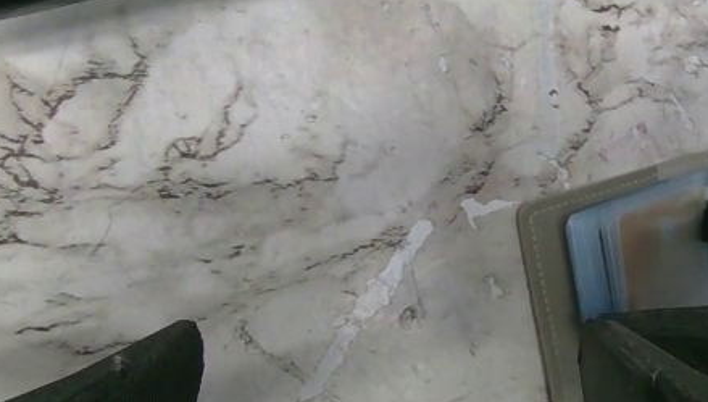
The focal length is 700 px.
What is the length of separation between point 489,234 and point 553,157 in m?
0.034

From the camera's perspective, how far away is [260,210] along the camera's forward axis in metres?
0.191

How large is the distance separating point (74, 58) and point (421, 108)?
91 mm

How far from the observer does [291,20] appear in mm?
191

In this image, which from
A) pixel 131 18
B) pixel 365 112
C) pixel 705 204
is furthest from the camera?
pixel 705 204

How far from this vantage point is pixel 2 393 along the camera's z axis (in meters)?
0.172

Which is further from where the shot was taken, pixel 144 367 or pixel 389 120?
pixel 389 120

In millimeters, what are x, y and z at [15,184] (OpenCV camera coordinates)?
(-78, -3, 171)

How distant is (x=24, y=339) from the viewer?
0.568 feet

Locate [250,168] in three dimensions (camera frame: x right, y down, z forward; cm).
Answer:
(-2.7, -0.8, 18.9)

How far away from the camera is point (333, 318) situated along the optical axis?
19.9cm

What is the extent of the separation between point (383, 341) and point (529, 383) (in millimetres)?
56

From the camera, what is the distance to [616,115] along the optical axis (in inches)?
9.03

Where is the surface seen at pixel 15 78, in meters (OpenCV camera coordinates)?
(-0.077, -0.028, 0.170)

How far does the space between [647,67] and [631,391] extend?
6.14 inches

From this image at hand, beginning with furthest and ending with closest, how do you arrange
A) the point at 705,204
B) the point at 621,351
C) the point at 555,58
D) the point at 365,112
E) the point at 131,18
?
the point at 705,204
the point at 555,58
the point at 365,112
the point at 131,18
the point at 621,351

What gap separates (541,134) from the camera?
0.219 metres

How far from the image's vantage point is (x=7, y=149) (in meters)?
0.170

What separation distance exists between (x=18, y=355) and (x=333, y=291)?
3.12 inches

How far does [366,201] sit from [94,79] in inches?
2.98

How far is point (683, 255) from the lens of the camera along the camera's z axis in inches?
9.37

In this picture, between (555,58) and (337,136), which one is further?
(555,58)

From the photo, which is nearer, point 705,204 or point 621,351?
point 621,351
